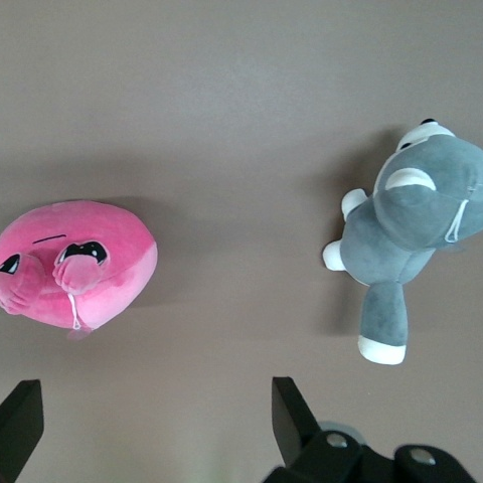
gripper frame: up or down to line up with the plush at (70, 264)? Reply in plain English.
To aim directly at the plush at (70, 264), the end effector must shift, in its own frame, up.
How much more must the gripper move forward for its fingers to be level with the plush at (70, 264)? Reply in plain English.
The along-axis distance from the fingertips to the plush at (70, 264) works out to 17.6 centimeters.
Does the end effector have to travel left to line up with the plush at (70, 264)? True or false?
True
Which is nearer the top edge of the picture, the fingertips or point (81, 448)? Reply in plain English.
The fingertips are nearer the top of the picture than point (81, 448).
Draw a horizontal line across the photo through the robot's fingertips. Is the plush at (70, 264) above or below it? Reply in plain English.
The plush at (70, 264) appears above the robot's fingertips in the photo.
